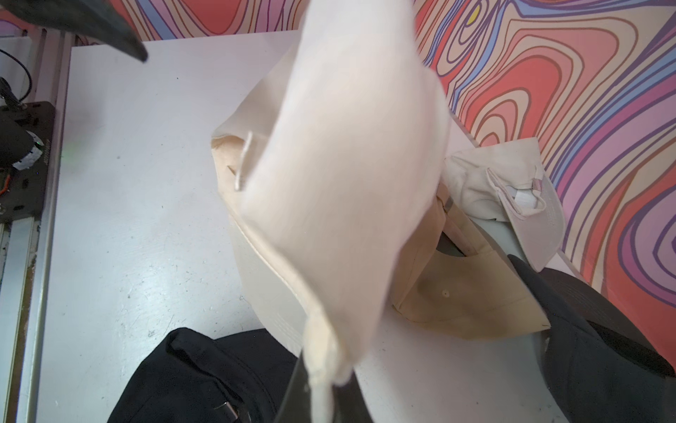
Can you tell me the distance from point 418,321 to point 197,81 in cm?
53.9

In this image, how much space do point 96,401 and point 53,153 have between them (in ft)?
1.102

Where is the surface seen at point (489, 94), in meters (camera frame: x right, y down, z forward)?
(0.331, -0.220, 0.478)

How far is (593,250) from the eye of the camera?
1.280ft

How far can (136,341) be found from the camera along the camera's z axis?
26.8 cm

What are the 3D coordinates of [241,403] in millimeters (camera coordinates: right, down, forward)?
(-81, 169, 223)

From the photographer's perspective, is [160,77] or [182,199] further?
[160,77]

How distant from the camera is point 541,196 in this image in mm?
407

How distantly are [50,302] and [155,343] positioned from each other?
5.20 inches

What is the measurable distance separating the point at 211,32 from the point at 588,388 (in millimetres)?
848

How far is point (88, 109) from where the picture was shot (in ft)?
1.303

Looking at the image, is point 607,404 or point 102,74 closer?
point 607,404

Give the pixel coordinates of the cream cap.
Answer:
(347, 164)

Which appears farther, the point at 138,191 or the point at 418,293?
the point at 138,191

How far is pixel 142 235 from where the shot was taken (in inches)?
12.59

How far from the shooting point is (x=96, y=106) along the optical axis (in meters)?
0.403

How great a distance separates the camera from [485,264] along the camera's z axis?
0.294 meters

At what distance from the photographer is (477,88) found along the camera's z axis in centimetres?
49.8
